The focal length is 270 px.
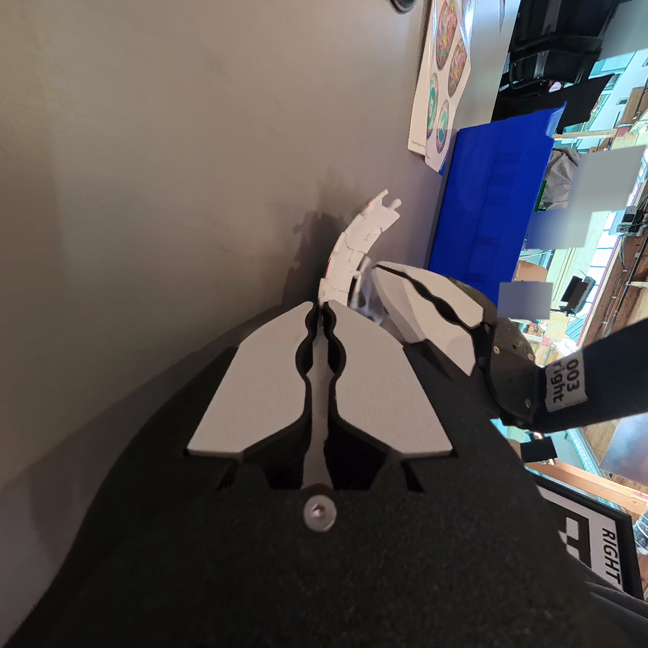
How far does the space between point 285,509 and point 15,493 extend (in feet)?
0.235

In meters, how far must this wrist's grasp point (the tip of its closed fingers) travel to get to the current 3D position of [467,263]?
0.295

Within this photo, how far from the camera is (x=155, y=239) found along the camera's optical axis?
0.080 m

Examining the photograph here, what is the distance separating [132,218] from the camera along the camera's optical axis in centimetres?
7.4

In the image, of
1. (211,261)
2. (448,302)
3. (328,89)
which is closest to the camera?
(211,261)

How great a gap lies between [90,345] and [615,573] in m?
0.890

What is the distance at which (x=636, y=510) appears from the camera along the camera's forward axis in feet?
9.181

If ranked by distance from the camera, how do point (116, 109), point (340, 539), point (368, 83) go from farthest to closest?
point (368, 83)
point (116, 109)
point (340, 539)

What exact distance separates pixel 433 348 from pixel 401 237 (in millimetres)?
135

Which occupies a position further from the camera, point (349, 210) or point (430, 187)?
point (430, 187)

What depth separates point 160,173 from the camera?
77 millimetres

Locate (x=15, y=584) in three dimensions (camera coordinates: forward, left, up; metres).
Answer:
(0.072, 0.081, -0.069)

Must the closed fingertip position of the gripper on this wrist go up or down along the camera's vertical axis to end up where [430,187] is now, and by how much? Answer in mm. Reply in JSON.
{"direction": "up", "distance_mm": 145}

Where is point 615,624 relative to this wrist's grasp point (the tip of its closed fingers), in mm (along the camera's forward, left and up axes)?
(68, -228, -243)

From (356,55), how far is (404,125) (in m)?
0.083

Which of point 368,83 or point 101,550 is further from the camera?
point 368,83

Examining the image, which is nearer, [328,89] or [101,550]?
[101,550]

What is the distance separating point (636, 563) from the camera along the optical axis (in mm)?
522

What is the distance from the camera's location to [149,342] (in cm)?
8.6

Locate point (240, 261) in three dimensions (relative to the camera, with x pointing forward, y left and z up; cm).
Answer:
(10.8, 3.3, 2.5)

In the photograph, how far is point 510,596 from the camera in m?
0.040

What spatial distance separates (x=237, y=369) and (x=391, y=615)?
6.6 centimetres

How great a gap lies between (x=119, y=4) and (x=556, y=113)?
0.399 meters

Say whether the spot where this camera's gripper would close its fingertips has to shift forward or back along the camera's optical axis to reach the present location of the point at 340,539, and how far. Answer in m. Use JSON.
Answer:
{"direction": "back", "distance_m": 0.097}

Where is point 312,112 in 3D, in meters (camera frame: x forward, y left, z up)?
(0.122, 0.005, 0.095)

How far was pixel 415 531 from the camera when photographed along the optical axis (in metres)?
0.047

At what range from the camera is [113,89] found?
0.065 meters
